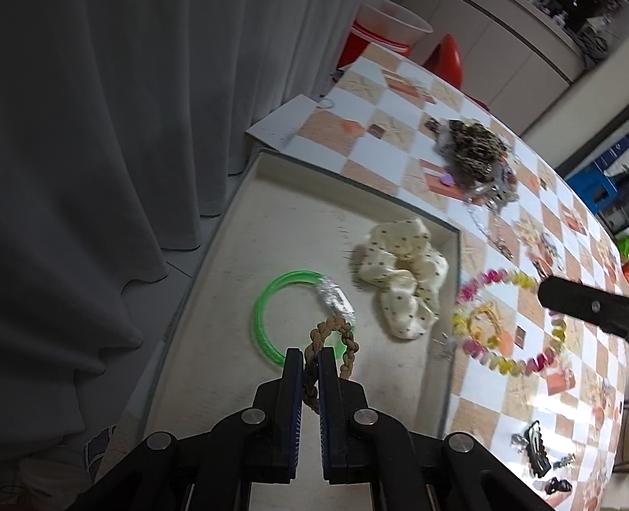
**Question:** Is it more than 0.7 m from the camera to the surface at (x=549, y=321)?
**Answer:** no

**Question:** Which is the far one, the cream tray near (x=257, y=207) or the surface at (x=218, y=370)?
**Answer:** The cream tray near (x=257, y=207) lies farther out.

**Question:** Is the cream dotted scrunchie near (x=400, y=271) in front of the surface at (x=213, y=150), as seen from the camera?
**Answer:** yes

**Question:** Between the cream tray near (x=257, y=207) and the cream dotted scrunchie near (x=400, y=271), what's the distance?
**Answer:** They're about 0.138 m apart.

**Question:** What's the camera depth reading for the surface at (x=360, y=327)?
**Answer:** 0.247 m from the camera.

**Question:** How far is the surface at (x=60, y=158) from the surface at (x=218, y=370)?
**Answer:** Close to 0.346 m.

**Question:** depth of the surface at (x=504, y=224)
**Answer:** Roughly 0.370 m from the viewpoint.

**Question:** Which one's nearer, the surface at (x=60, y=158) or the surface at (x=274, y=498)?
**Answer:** the surface at (x=274, y=498)

